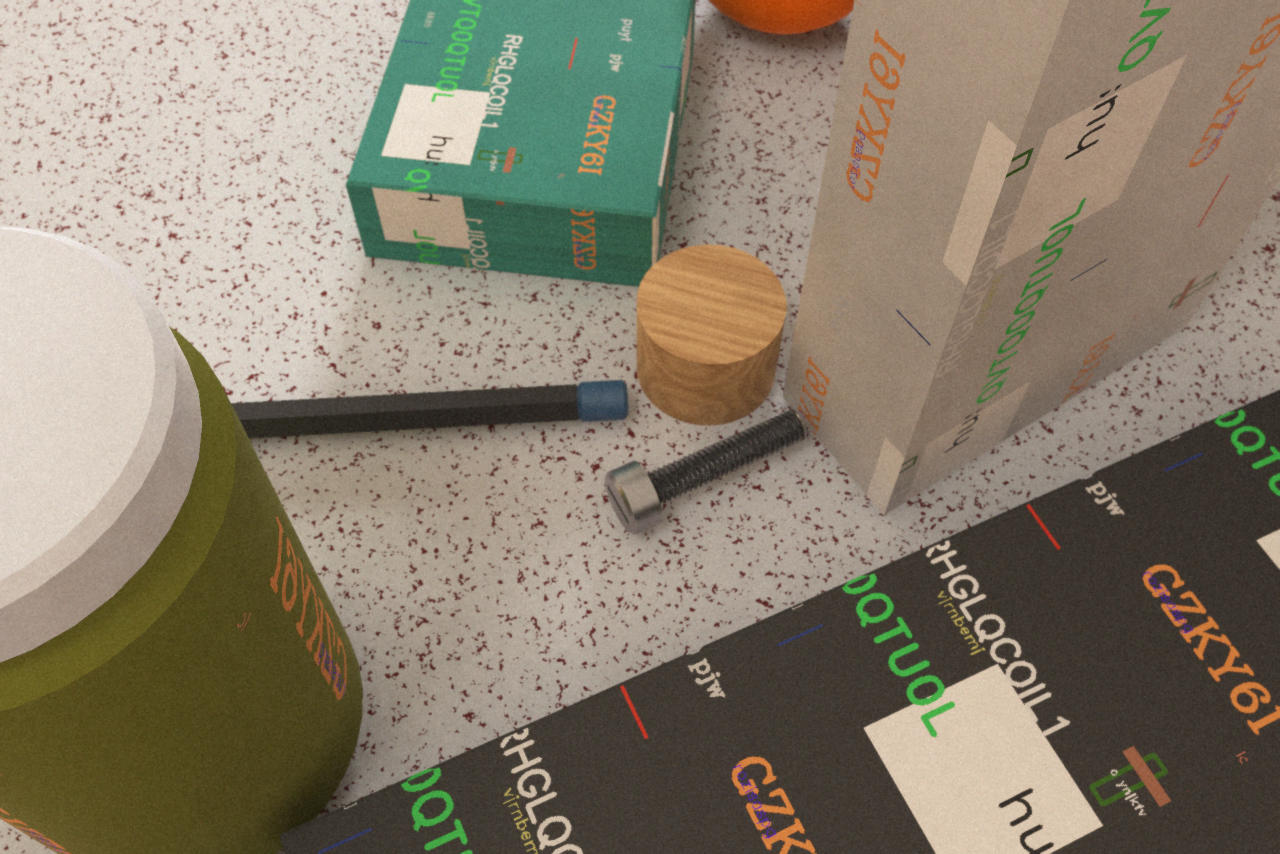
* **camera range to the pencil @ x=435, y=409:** 29 cm
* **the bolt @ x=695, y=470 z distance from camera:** 28 cm
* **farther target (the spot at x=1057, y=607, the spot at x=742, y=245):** the spot at x=742, y=245
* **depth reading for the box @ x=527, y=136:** 31 cm
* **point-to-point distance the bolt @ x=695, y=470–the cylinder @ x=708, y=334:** 3 cm
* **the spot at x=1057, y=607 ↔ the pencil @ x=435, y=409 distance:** 14 cm
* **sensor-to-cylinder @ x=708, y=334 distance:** 28 cm
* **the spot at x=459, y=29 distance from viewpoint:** 33 cm
